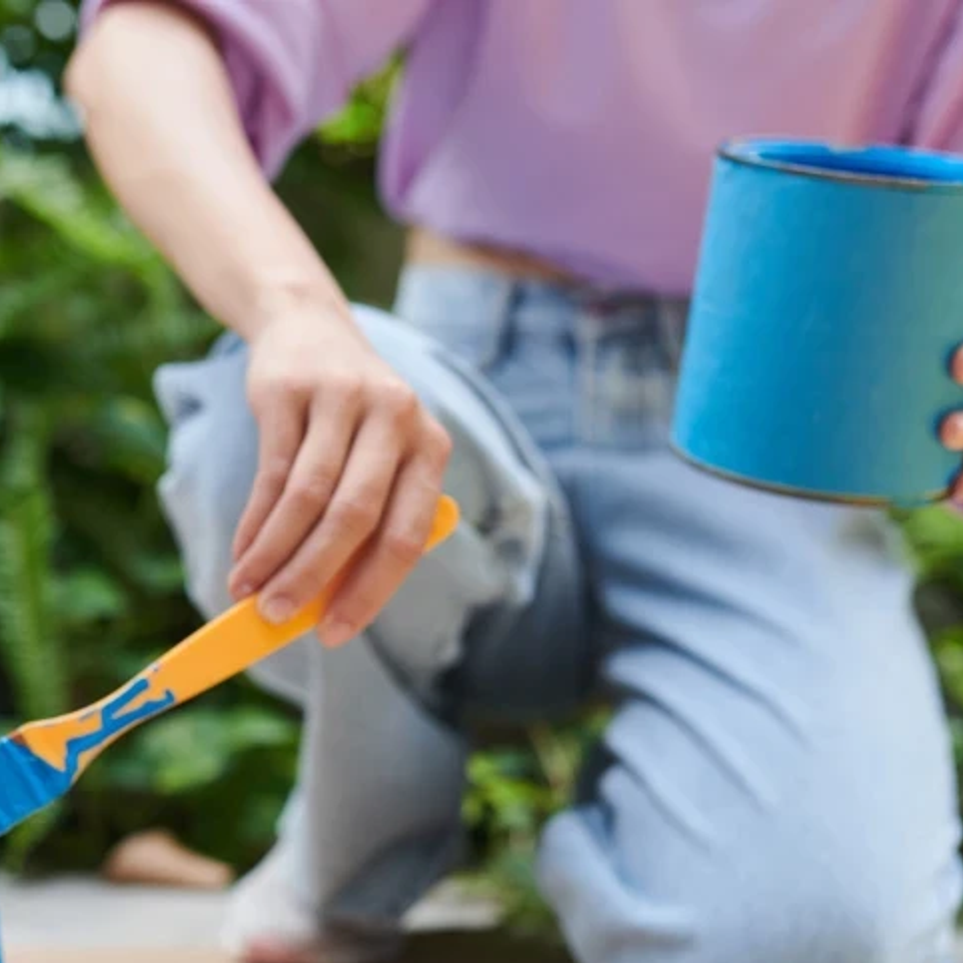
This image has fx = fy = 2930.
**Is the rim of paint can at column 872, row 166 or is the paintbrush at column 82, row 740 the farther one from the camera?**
Probably the rim of paint can.

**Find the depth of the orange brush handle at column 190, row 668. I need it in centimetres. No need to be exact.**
Approximately 94 centimetres.

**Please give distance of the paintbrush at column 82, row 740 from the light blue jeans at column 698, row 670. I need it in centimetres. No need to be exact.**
~40 centimetres

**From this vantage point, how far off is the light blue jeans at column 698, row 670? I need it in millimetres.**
Roughly 1255 millimetres from the viewpoint.

